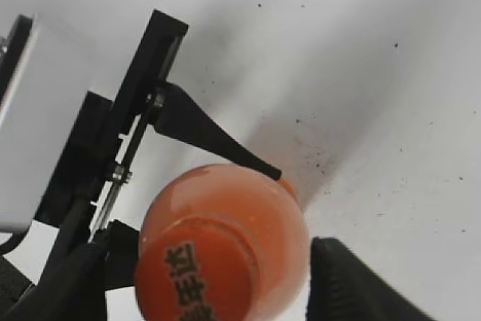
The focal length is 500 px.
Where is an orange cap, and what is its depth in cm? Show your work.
Position in the image: (195, 275)
Endpoints: (137, 272), (253, 291)
Apparent size = √((253 − 137)² + (291 − 272)²) = 118 px
True size ≈ 3.0 cm
Depth = focal length × true size ÷ apparent size = 500 × 3.0 ÷ 118 = 12.7 cm
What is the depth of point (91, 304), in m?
0.106
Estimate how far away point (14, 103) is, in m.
0.156
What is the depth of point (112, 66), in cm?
37.4
